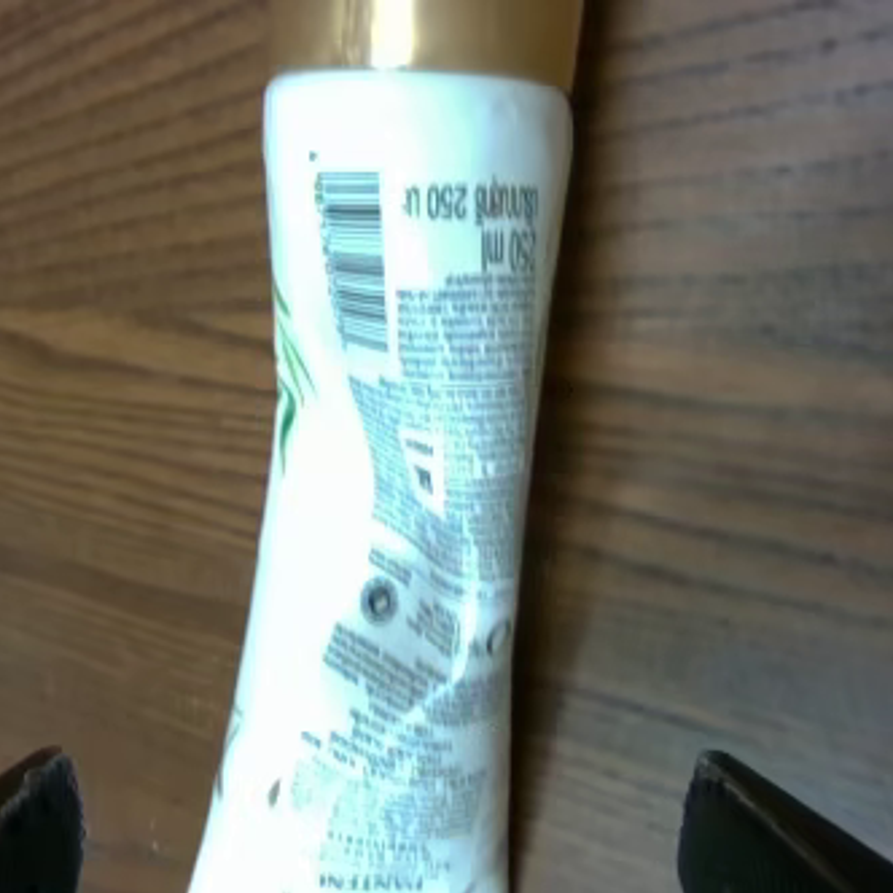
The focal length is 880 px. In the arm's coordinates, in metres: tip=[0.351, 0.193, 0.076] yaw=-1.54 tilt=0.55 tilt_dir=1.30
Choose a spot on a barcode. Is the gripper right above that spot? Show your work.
Barcode: at (345, 189)
Spot straight below the gripper: (609, 558)
Offset right in the image ≈ -0.028 m
Offset up in the image ≈ 0.066 m
Image right, in the arm's axes = (cos(yaw), sin(yaw)) = (cos(-1.54), sin(-1.54)) = (0.031, -1.000)
Image up, in the arm's axes = (-sin(yaw), cos(yaw)) = (1.000, 0.031)
Move = offset right · image right + offset up · image up = -0.028 · (0.031, -1.000) + 0.066 · (1.000, 0.031) = (0.065, 0.030) m
New position = tip + move = (0.351, 0.193) + (0.065, 0.030) = (0.416, 0.223) m
Distance to move = √(0.065² + 0.030²) = 0.072 m
Lined up (within 0.02 m)? 0.072 ≥ 0.02, so no
